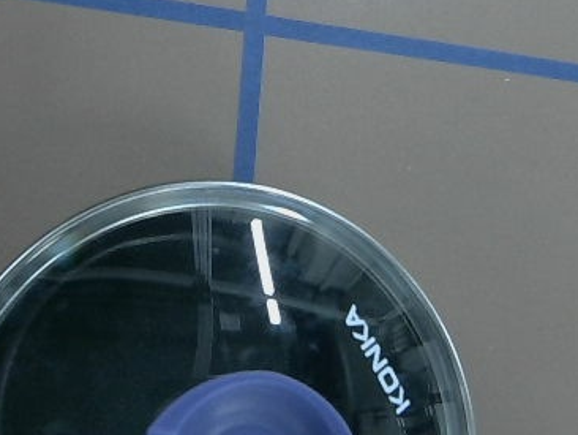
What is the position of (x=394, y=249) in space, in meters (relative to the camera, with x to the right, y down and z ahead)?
(0.050, 0.015, 0.353)

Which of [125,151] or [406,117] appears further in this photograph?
[406,117]

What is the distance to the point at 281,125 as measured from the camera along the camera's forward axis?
343 mm

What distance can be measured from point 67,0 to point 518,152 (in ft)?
0.761

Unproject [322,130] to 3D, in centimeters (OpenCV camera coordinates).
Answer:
(1.6, -4.1, 34.9)

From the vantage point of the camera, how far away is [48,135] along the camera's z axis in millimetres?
315

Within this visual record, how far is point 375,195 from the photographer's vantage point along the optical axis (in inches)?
13.89

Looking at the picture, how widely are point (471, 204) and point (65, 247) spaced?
0.685ft

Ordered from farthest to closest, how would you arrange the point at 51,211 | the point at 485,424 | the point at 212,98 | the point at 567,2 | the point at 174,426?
the point at 567,2 > the point at 485,424 > the point at 212,98 > the point at 51,211 > the point at 174,426

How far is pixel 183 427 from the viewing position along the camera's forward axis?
18.6 centimetres

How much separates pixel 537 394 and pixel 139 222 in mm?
225

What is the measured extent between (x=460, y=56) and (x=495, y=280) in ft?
0.372

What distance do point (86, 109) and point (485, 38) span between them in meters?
0.204

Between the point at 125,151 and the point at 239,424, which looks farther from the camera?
the point at 125,151

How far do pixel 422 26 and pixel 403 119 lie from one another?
5.0 centimetres

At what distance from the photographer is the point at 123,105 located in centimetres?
32.5

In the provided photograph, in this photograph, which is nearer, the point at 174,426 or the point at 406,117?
the point at 174,426

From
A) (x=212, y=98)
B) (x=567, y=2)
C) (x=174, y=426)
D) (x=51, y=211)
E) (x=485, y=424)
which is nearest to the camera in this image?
(x=174, y=426)

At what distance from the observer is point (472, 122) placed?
37.0 cm

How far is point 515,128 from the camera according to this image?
1.233 feet

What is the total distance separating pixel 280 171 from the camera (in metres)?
0.341

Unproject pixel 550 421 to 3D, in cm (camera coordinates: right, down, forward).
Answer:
(12.6, 9.8, 36.6)

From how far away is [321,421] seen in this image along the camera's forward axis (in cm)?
19.4
